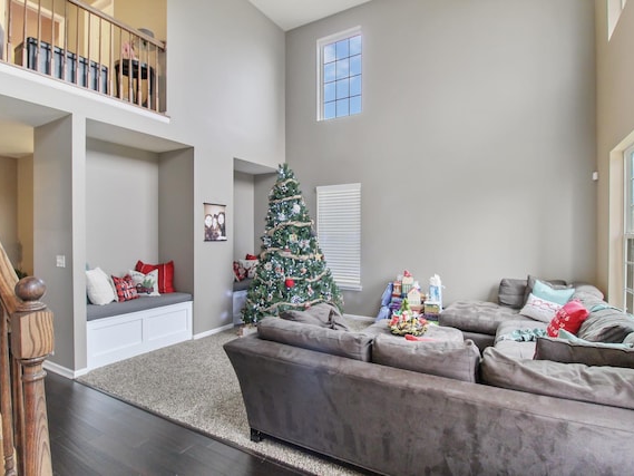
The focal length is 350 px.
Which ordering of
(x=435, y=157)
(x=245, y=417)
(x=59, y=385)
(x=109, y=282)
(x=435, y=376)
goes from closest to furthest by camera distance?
(x=435, y=376) < (x=245, y=417) < (x=59, y=385) < (x=109, y=282) < (x=435, y=157)

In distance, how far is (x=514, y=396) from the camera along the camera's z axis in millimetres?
1577

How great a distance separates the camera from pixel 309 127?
20.5ft

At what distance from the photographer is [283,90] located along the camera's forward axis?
21.2 feet

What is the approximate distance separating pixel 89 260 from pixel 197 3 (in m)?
3.72

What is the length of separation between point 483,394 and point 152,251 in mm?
4774

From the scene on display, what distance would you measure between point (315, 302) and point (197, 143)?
9.02 feet

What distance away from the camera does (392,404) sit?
181 cm

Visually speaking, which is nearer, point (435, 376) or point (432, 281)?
point (435, 376)

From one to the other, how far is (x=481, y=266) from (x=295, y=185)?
2886mm

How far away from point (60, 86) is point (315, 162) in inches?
144

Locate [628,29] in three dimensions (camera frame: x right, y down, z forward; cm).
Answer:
(279, -186, 300)

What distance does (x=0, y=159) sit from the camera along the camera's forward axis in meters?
5.45

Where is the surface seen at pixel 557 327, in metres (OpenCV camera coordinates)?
(2.08, 0.77, 2.92)

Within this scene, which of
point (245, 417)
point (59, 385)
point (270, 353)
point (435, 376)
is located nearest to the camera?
point (435, 376)

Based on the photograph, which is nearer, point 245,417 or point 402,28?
point 245,417

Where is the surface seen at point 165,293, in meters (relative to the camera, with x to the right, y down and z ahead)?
(-2.06, 0.76, 4.79)

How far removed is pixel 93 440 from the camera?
2467mm

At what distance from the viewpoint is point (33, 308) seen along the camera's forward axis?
1071 mm

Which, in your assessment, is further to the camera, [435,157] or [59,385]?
[435,157]

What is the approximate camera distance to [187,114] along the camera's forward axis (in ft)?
15.3

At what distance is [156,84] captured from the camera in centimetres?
443

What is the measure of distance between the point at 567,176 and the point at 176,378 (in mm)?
5157
